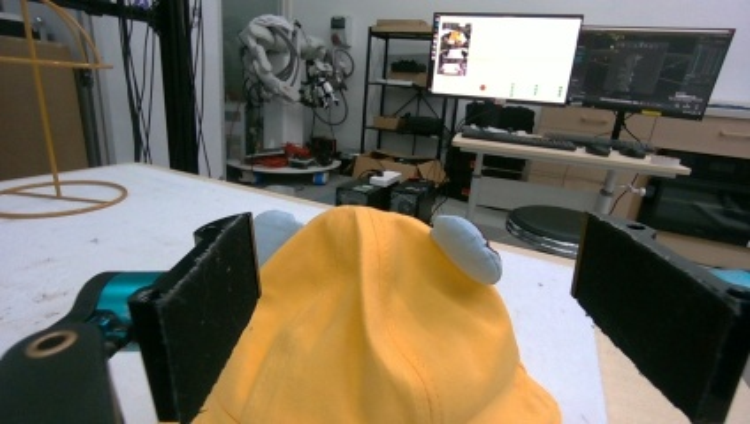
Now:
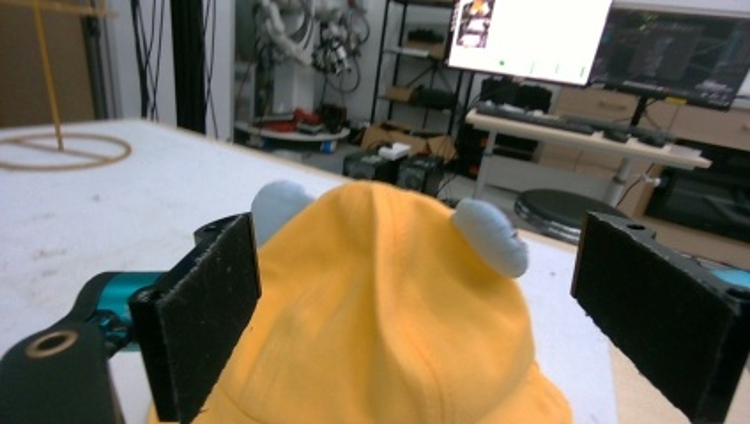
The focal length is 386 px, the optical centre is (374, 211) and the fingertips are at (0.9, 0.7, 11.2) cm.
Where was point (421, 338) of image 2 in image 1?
[408, 345]
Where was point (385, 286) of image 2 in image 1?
[371, 299]
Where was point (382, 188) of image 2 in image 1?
[365, 210]
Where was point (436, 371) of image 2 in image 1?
[422, 375]
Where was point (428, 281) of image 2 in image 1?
[413, 293]
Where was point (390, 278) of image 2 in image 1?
[375, 292]
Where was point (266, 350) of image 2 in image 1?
[264, 368]
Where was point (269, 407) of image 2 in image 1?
[269, 421]
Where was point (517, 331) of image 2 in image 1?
[500, 335]
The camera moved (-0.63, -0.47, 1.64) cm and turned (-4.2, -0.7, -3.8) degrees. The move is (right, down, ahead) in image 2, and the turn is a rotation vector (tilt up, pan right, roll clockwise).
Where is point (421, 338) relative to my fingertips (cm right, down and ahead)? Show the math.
Same point in image 1: (408, 345)
Lens distortion: small
Without the rotation = (408, 345) rotated by (4.2, 0.7, 3.8) degrees = (404, 316)
Parallax in y = 316 - 338 = -22 px
Pixels from centre = 316 - 211 = 105 px
Depth = (focal length * move down - pixels from centre * move ahead) / parallax = (386 * (-0.47) - 105 * 1.64) / (-22) = (-181.42 - 172.2) / (-22) = -353.62 / (-22) = 16.1 cm
Right of the camera = (x - centre x) * depth / focal length = (421 - 374) * 16.1 / 386 = 2.0 cm
Down from the camera = (y - centre y) * depth / focal length = (338 - 211) * 16.1 / 386 = 5.3 cm
From the fingertips = (right, down, depth) - fingertips = (2.0, 5.3, 16.1) - (0.9, 0.7, 11.2) = (1.1, 4.6, 4.9) cm
Is that point where the fingertips would close? no
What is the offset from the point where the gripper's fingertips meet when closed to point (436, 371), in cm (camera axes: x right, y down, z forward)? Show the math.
Same point in image 1: (422, 375)
Lens distortion: small
Without the rotation = (422, 375) rotated by (4.2, 0.7, 3.8) degrees = (416, 346)
Parallax in y = 346 - 371 = -25 px
Pixels from centre = 346 - 211 = 135 px
Depth = (focal length * move down - pixels from centre * move ahead) / parallax = (386 * (-0.47) - 135 * 1.64) / (-25) = (-181.42 - 221.4) / (-25) = -402.82 / (-25) = 16.1 cm
Right of the camera = (x - centre x) * depth / focal length = (436 - 374) * 16.1 / 386 = 2.6 cm
Down from the camera = (y - centre y) * depth / focal length = (371 - 211) * 16.1 / 386 = 6.7 cm
From the fingertips = (right, down, depth) - fingertips = (2.6, 6.7, 16.1) - (0.9, 0.7, 11.2) = (1.7, 6.0, 4.9) cm
Is that point where the fingertips would close? no
